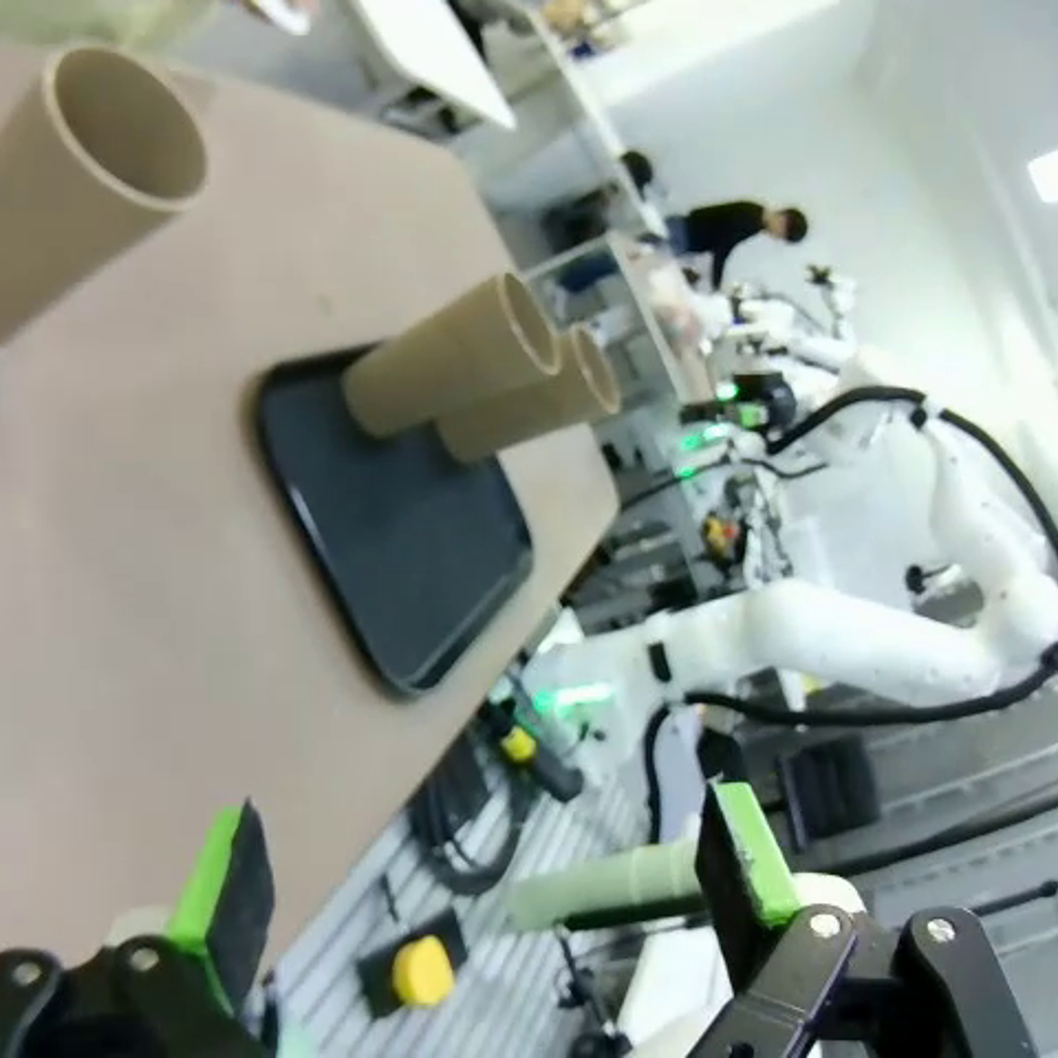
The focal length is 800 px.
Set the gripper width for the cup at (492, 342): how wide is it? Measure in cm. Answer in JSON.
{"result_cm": 7.3}
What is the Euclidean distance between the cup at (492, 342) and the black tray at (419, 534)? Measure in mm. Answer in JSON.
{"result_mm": 183}
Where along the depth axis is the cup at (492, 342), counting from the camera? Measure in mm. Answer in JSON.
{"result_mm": 553}
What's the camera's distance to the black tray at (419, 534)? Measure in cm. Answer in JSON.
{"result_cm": 66.6}
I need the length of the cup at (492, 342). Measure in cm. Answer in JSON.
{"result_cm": 16.9}
